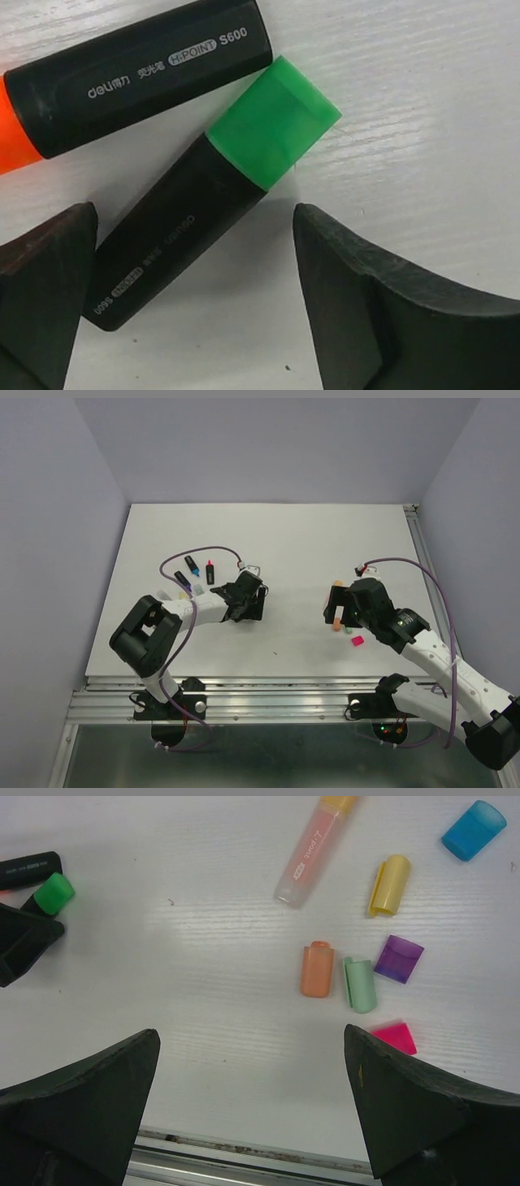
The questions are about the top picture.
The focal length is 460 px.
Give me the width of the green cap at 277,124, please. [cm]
Approx. 3.2 centimeters

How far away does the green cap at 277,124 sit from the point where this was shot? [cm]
Approx. 13.0 centimeters

